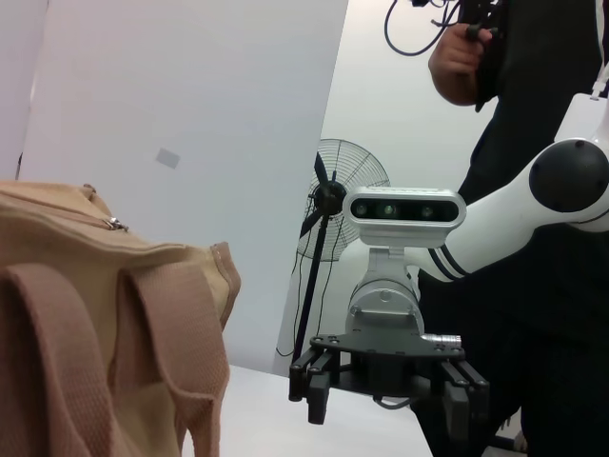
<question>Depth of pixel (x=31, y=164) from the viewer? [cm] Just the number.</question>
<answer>81.1</answer>
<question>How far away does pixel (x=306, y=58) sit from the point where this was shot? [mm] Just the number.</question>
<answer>790</answer>
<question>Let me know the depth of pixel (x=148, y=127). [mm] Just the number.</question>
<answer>804</answer>
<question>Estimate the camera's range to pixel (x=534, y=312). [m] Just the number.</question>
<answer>0.865</answer>
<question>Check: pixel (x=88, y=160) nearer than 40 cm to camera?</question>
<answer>no</answer>
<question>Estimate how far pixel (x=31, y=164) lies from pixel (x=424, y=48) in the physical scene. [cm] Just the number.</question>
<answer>208.0</answer>
